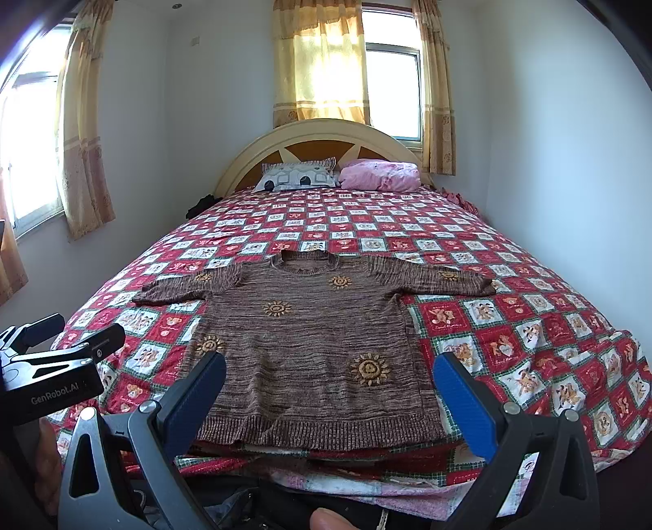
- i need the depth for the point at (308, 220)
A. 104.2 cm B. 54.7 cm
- A
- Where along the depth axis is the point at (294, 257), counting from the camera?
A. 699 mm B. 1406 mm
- A
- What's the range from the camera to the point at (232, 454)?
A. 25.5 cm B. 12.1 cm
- A
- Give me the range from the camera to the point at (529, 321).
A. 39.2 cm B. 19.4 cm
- A
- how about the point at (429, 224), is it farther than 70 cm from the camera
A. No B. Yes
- B
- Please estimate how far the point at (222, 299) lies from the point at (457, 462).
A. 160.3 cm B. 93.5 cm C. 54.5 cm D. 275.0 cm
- C
